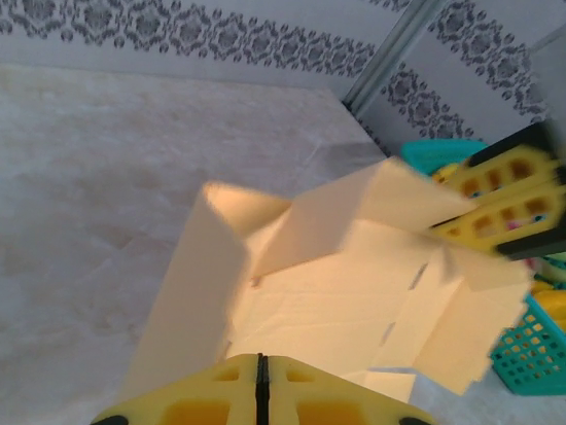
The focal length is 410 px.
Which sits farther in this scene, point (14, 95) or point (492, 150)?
point (14, 95)

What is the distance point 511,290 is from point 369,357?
10.0cm

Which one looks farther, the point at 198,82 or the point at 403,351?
the point at 198,82

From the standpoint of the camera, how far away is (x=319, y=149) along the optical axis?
2.058ft

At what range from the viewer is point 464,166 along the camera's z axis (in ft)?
0.66

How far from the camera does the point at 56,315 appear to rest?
0.948 feet

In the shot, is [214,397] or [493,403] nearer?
[214,397]

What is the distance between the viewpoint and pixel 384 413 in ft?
0.21

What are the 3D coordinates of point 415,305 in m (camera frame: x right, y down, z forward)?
(0.086, 0.060, 0.266)

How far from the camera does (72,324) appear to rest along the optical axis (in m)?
0.29

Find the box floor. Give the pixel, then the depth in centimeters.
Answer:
(329, 307), 20.9 centimeters

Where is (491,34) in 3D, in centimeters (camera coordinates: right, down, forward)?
(32.3, -27.6, 65.3)

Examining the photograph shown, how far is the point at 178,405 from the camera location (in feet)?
0.22

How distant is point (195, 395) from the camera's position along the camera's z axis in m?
0.07

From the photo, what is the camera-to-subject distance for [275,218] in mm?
144

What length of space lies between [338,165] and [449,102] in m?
0.25

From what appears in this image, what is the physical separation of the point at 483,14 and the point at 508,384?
1.785ft
